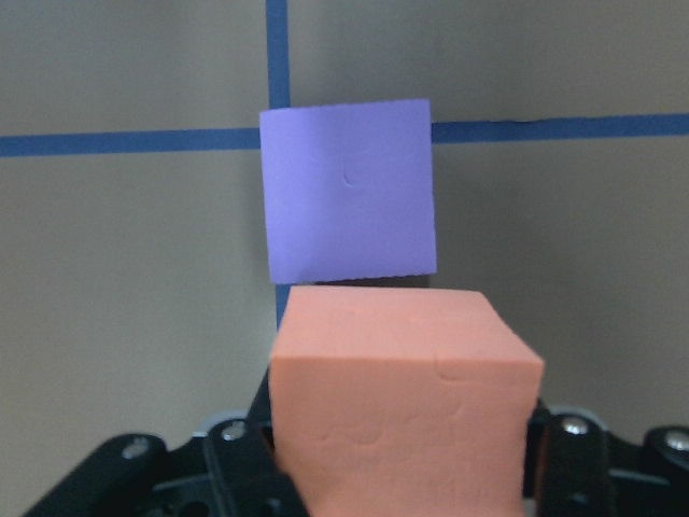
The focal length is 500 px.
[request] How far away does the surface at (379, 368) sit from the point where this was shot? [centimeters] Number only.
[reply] 11.1
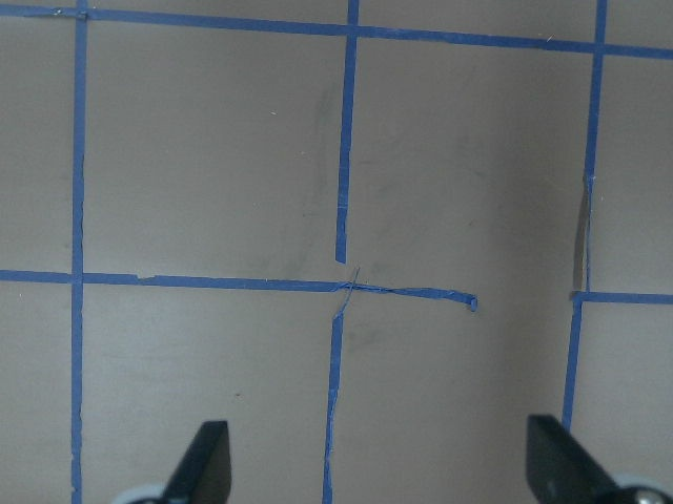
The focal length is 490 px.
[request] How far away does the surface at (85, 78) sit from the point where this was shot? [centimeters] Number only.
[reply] 44.4
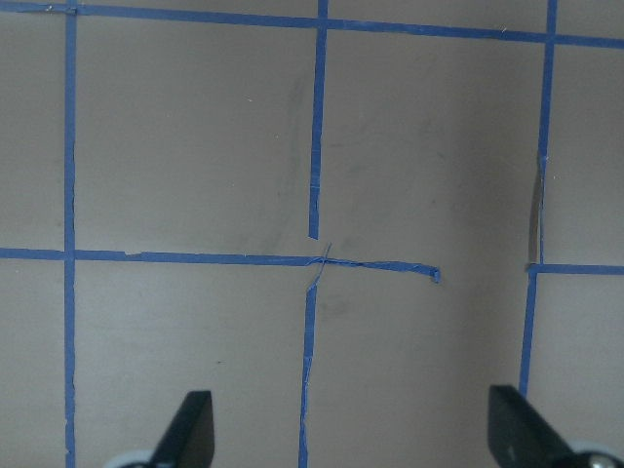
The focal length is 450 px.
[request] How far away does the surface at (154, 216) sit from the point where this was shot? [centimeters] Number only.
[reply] 46.3
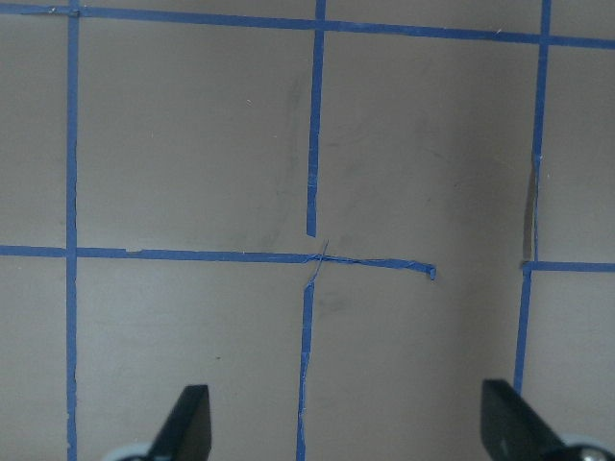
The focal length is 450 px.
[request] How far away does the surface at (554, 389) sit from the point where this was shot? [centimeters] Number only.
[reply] 50.5
